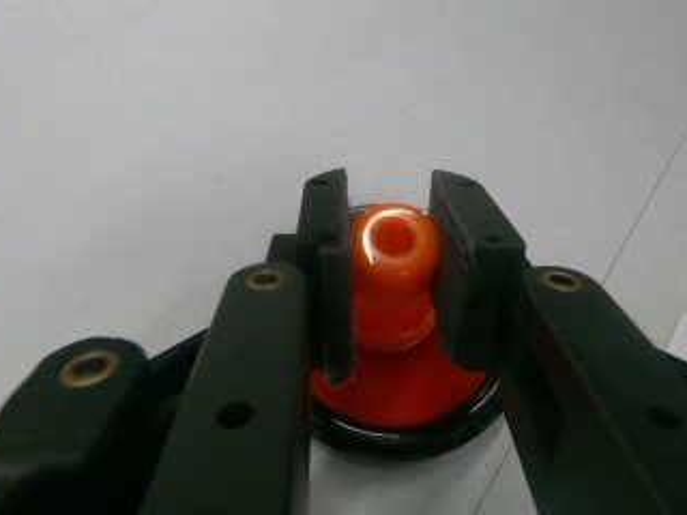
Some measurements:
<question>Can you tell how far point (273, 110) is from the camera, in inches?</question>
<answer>about 6.7 in</answer>
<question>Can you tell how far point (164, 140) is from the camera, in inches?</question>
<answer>about 6.4 in</answer>
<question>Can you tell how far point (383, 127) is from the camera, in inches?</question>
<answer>about 6.6 in</answer>
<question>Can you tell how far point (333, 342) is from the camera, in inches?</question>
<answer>about 3.1 in</answer>
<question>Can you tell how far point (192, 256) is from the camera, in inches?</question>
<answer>about 5.4 in</answer>
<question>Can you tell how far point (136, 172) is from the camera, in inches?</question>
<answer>about 6.1 in</answer>
